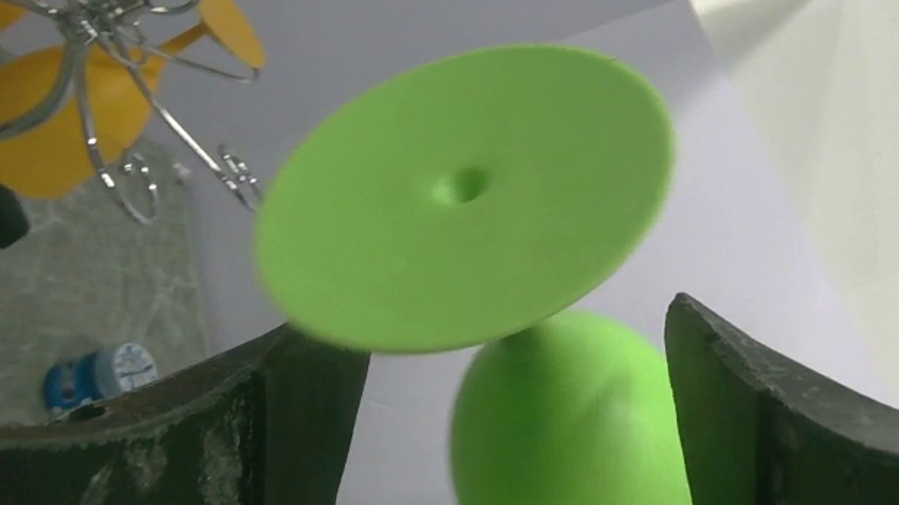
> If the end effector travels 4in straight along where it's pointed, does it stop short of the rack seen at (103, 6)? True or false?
true
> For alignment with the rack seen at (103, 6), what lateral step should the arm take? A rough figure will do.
left by 8in
